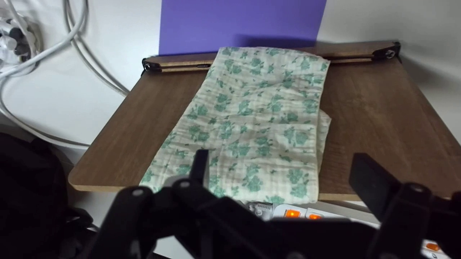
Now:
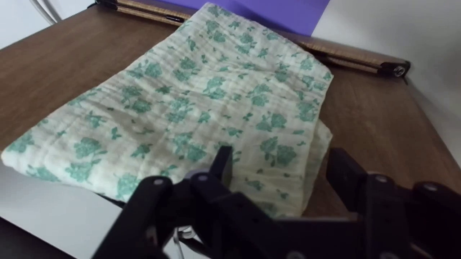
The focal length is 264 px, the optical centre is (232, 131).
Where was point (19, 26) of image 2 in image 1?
[93, 96]
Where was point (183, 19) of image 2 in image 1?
[209, 64]
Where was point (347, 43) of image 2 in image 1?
[342, 42]
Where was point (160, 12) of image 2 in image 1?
[192, 64]
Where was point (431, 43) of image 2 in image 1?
[416, 22]
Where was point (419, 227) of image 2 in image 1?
on the gripper
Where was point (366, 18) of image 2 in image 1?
[353, 18]
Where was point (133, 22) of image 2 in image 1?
[175, 77]
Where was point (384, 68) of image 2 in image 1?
[376, 55]
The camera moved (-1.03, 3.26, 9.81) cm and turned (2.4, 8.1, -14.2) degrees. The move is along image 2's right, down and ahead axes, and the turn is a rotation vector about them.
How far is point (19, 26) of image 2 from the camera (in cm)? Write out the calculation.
Match in image 1: (93, 96)
Lens distortion: small
With the camera's turn undone = (93, 96) rotated by (-2.4, -8.1, 14.2) degrees = (56, 64)
Parallax in y = 64 - 26 = 38 px
Pixels from centre = 64 - 131 = -67 px
Depth = (focal length × move down - pixels from centre × move ahead) / parallax = (264 × 3.26 - (-67) × 9.81) / 38 = (860.64 - (-657.27)) / 38 = 1517.91 / 38 = 39.9 cm
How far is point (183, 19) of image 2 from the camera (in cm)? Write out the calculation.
Match in image 1: (209, 64)
Lens distortion: small
With the camera's turn undone = (209, 64) rotated by (-2.4, -8.1, 14.2) degrees = (188, 66)
Parallax in y = 66 - 19 = 47 px
Pixels from centre = 66 - 131 = -65 px
Depth = (focal length × move down - pixels from centre × move ahead) / parallax = (264 × 3.26 - (-65) × 9.81) / 47 = (860.64 - (-637.65)) / 47 = 1498.29 / 47 = 31.9 cm
